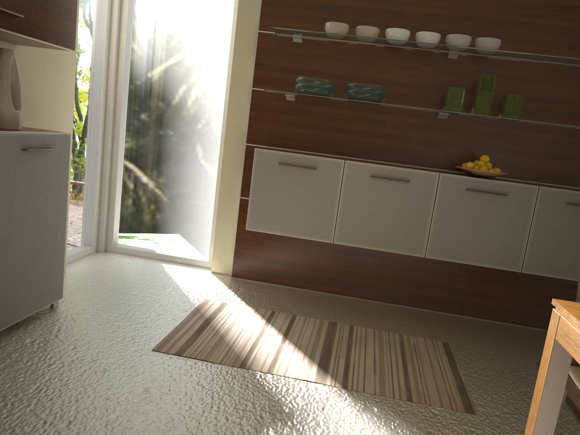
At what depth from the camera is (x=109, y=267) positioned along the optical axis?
381 centimetres

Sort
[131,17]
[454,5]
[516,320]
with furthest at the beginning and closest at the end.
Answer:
[131,17]
[516,320]
[454,5]

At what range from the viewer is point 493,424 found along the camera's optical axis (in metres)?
2.27

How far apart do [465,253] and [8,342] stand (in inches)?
106

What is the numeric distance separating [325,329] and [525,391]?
3.74 ft

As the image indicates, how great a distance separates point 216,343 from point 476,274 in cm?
200

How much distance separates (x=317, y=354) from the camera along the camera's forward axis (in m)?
2.75

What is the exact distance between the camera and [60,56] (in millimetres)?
3151

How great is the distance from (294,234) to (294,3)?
163 cm

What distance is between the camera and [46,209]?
2675mm

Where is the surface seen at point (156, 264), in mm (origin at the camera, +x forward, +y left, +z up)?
(4012, 1065, -378)

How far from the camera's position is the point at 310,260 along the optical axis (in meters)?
3.81

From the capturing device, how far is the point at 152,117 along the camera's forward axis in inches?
157

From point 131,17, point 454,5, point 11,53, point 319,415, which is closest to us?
point 319,415

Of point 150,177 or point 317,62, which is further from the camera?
point 150,177

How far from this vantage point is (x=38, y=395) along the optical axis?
80.8 inches

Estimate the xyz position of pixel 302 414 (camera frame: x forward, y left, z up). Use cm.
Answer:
(215, -5, -85)

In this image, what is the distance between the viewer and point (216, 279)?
3835mm

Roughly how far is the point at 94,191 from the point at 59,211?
50.3 inches

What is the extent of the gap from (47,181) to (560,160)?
3.24 metres

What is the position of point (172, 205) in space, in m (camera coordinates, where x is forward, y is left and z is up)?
(4.08, 0.95, 0.10)

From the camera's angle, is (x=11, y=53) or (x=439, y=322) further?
(x=439, y=322)

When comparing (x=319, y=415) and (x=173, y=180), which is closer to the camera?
(x=319, y=415)
